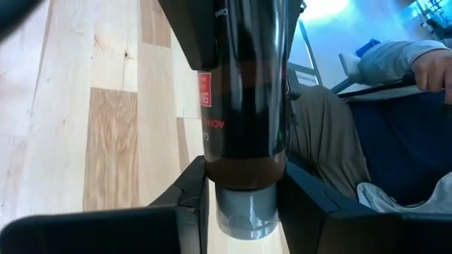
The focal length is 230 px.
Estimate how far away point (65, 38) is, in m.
0.240
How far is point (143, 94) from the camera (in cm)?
26.1
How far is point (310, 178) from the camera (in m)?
0.081
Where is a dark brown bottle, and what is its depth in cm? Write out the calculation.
Position in the image: (242, 87)
Edge pixels: (200, 93), (283, 95)
Apparent size = √((283 − 200)² + (95 − 93)²) = 83 px
Real size ≈ 2.8 cm
Distance from the camera = focal length × real size / apparent size = 230 × 2.8 / 83 = 7.8 cm
